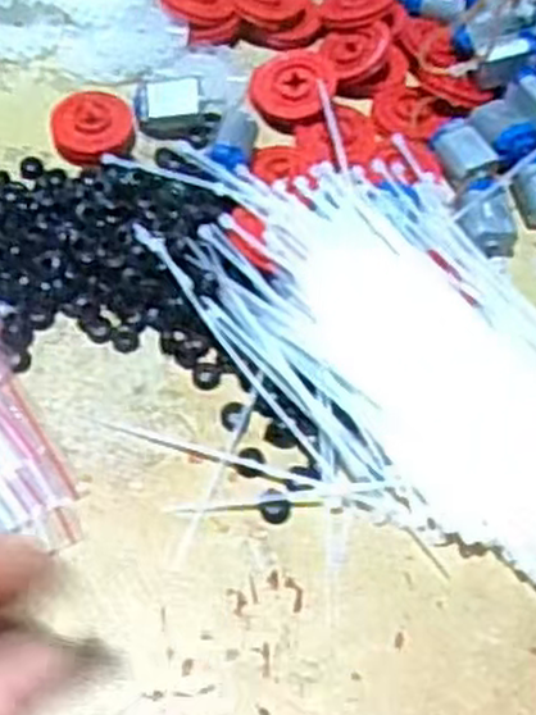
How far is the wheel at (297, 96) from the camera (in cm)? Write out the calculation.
Endpoints: (247, 91), (335, 91)
Real span ≈ 3.6 cm
Apparent span = 335 - 247 = 88 px
Focal length ≈ 1010 px
Distance = focal length × real span / apparent span = 1010 × 3.6 / 88 = 41.3 cm
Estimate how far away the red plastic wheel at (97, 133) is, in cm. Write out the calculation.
Endpoints: (49, 128), (135, 128)
Real span ≈ 3.5 cm
Apparent span = 135 - 49 = 86 px
Distance = focal length × real span / apparent span = 1010 × 3.5 / 86 = 41.1 cm
